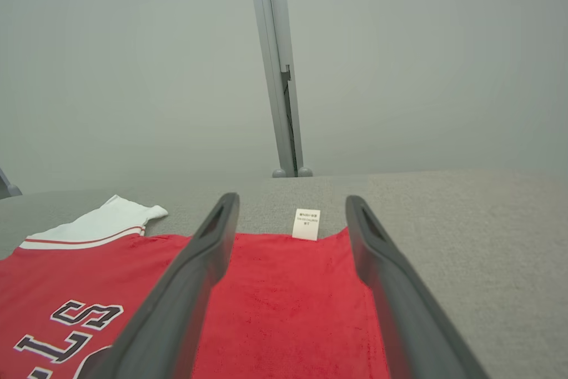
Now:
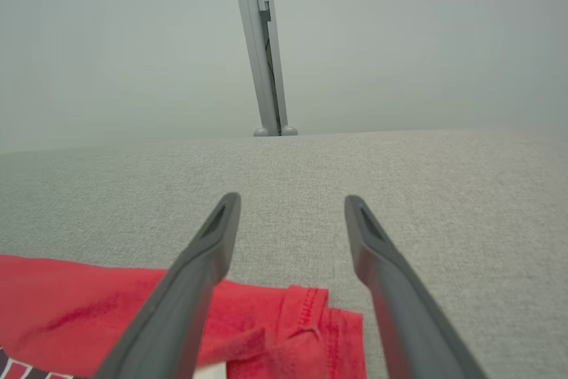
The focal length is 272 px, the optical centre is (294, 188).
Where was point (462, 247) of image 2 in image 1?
[463, 265]
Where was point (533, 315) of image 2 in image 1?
[521, 315]
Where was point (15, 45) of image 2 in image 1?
[66, 97]
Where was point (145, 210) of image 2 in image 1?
hidden
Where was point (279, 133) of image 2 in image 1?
[296, 174]
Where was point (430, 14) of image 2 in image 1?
[427, 73]
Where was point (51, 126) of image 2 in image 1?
[88, 167]
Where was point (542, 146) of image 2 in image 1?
[529, 184]
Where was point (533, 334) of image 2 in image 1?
[521, 329]
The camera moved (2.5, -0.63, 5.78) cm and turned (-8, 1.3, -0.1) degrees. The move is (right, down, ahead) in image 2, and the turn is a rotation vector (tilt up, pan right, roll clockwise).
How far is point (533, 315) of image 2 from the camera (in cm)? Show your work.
In image 1: (521, 315)
Lens distortion: too large to triangulate
Depth ≈ 14.7 cm
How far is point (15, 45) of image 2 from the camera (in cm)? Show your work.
In image 1: (66, 97)
Lens distortion: too large to triangulate
Depth ≈ 60.2 cm
